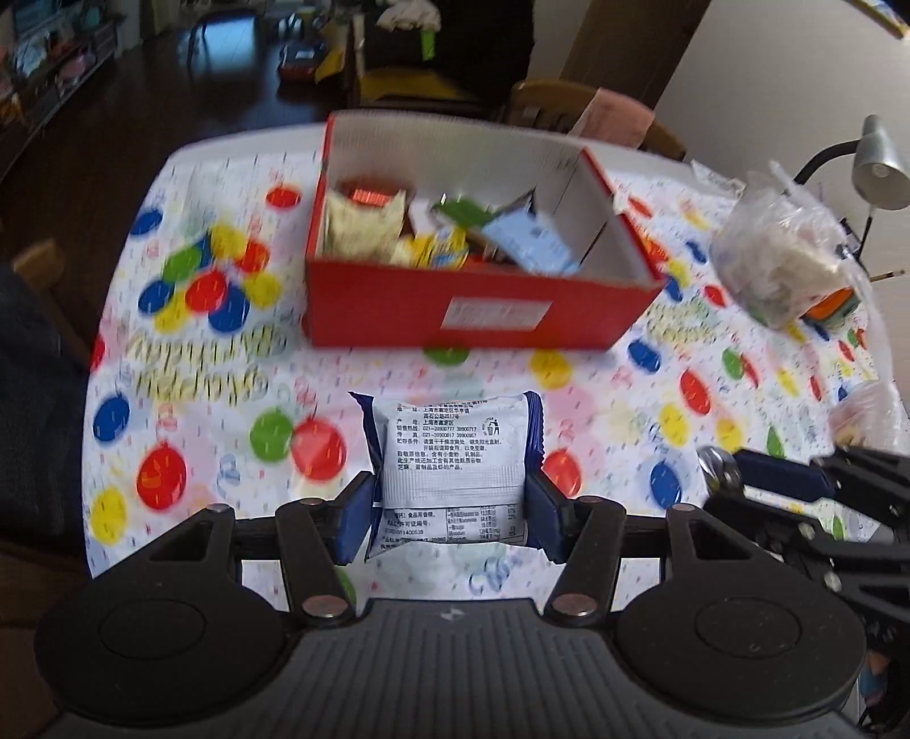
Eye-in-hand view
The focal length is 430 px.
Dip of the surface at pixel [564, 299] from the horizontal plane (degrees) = 86°
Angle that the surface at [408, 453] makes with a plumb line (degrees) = 78°
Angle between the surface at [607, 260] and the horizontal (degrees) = 90°
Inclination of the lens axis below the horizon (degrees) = 57°
